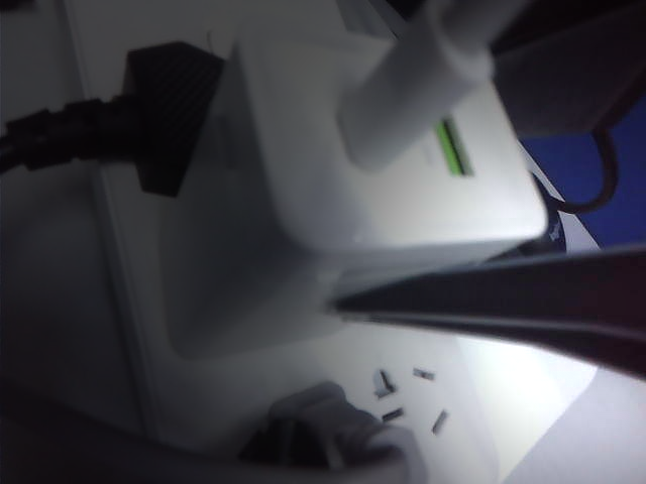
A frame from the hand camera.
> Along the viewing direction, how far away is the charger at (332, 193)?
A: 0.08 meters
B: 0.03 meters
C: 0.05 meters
C
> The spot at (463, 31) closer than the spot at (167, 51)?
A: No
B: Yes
B
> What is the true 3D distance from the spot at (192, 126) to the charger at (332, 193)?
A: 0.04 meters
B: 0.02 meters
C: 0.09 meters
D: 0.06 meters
D
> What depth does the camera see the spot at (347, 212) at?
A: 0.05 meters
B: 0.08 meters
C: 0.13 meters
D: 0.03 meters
A
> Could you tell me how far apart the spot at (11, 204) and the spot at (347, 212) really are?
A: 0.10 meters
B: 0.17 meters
A
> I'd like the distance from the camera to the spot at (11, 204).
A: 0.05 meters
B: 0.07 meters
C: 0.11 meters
C
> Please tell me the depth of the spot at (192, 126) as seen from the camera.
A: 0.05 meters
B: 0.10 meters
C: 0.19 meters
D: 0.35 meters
B
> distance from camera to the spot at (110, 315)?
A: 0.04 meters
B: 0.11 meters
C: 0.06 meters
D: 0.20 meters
B
